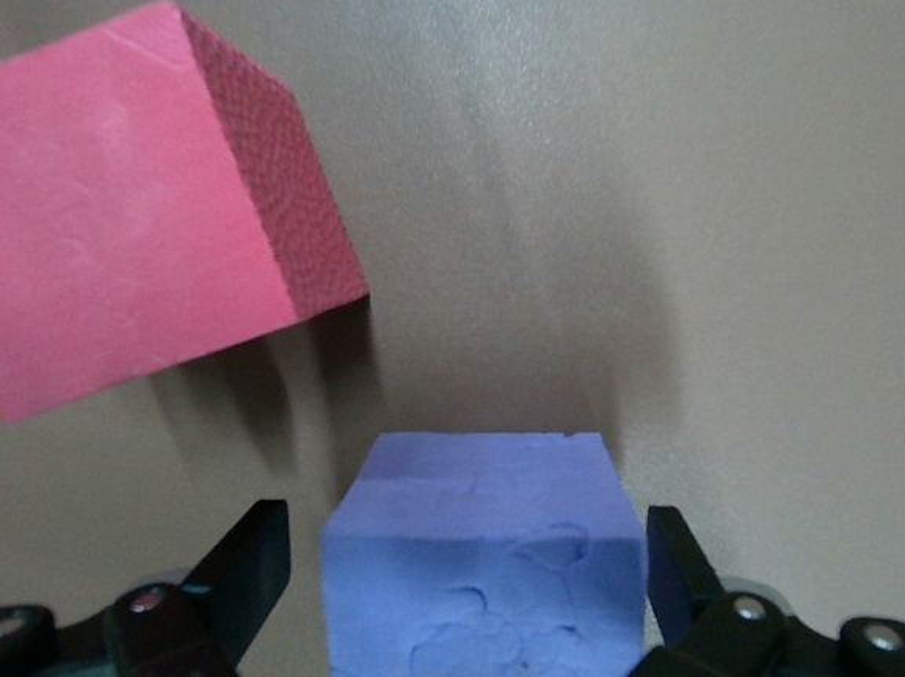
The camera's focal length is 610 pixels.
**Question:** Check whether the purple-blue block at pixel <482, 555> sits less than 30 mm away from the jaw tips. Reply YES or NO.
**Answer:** NO.

